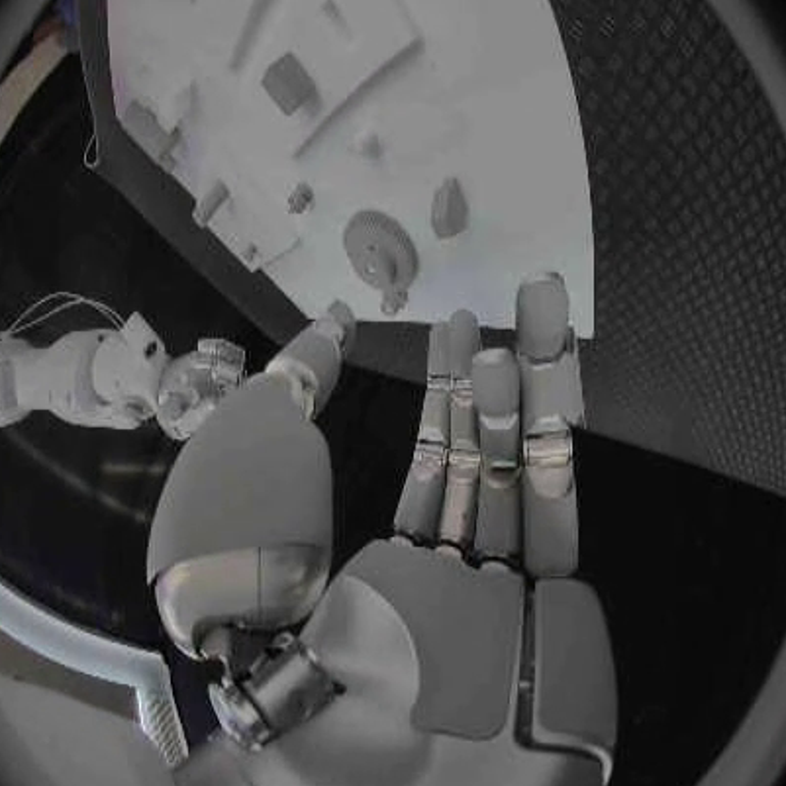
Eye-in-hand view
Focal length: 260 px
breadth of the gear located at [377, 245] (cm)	6
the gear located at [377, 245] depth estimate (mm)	172
